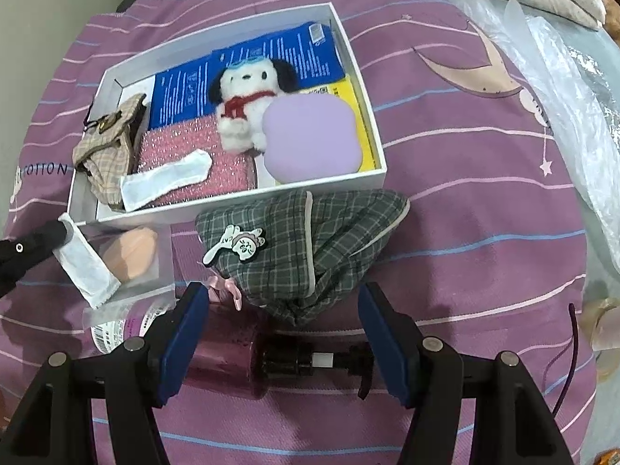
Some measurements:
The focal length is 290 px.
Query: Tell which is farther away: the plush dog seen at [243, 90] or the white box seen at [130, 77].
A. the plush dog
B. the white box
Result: B.
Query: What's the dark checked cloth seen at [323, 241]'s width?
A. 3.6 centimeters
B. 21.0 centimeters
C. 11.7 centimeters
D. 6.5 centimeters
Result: D.
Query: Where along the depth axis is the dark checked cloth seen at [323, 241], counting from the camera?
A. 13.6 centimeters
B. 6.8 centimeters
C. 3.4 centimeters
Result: A.
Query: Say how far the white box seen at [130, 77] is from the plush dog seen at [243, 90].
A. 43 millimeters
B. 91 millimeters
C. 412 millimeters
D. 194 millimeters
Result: D.
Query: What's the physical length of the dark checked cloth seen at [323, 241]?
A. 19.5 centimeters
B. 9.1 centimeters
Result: B.
